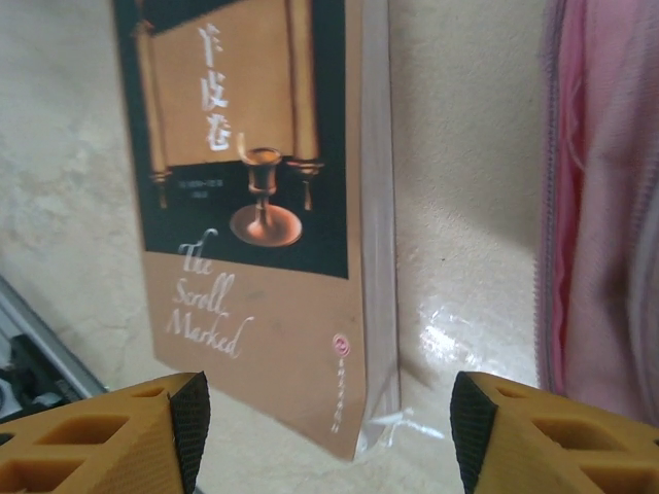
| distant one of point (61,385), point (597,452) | Point (61,385). |
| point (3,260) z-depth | 372 mm. |
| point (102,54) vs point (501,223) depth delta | 103 mm. |
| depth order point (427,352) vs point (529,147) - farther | Point (427,352). |
